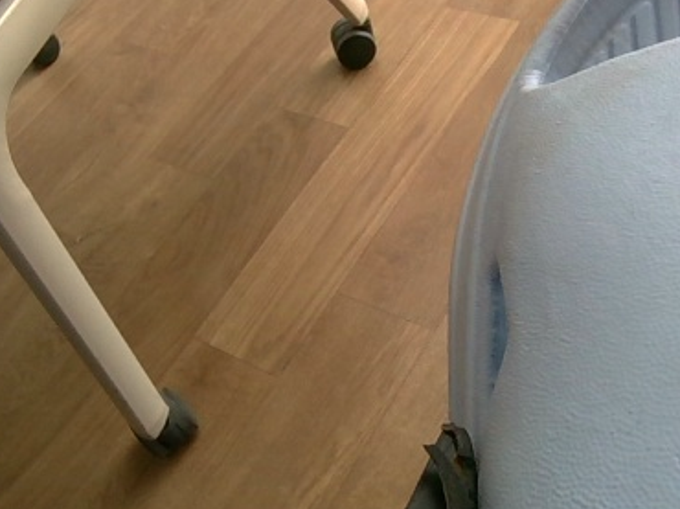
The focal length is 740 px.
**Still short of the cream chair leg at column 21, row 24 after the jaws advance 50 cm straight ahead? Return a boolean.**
False

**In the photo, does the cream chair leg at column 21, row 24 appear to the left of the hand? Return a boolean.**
True

